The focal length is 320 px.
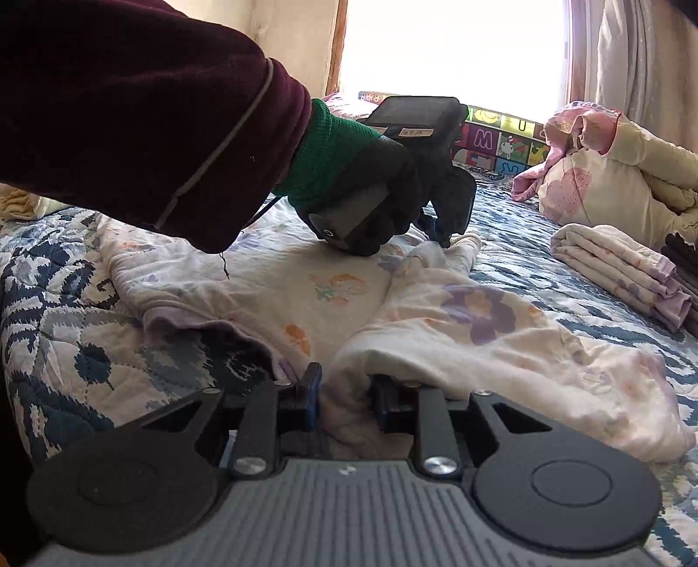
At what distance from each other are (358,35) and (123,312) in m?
2.19

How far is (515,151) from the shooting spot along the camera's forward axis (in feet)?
4.71

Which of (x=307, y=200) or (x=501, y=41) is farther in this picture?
(x=501, y=41)

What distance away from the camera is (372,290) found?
215mm

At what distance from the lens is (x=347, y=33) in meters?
1.60

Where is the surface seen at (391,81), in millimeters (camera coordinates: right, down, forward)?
(281, -1283, 1635)

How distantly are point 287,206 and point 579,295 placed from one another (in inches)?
14.27

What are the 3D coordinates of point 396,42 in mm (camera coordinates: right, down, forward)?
(313, -1528, 1513)

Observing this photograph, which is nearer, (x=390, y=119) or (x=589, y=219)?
(x=390, y=119)

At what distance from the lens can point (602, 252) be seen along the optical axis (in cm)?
35.3

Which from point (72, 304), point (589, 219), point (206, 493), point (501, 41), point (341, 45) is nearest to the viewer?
point (206, 493)

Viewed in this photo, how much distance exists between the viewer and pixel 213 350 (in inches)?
6.67

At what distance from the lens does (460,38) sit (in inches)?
52.85

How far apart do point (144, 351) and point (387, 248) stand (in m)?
0.21

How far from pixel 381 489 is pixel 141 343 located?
0.17 metres

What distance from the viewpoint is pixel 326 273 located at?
22.7cm

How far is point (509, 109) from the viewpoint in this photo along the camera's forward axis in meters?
1.43
